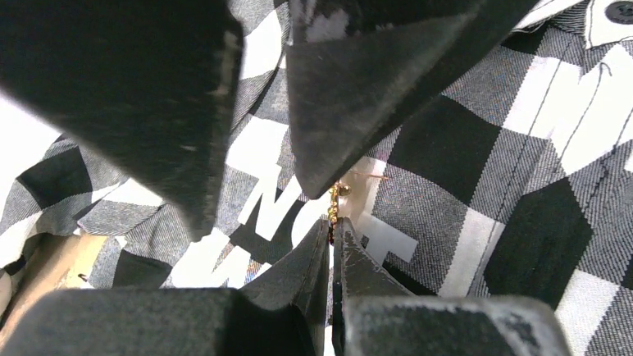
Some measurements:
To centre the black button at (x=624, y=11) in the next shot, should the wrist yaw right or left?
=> right
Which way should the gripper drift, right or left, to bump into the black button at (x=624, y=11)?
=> right
